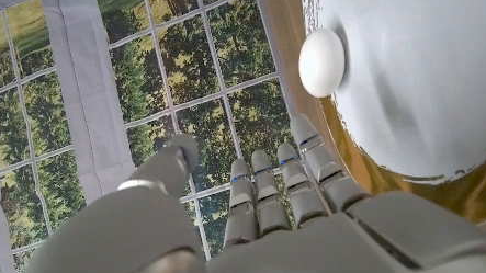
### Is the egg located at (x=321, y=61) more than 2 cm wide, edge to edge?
Yes

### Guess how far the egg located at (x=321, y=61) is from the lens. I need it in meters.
Maybe 0.225 m.

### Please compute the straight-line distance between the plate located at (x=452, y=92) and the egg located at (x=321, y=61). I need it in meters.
Around 0.120 m.

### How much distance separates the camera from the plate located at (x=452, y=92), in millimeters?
126 mm, roughly.

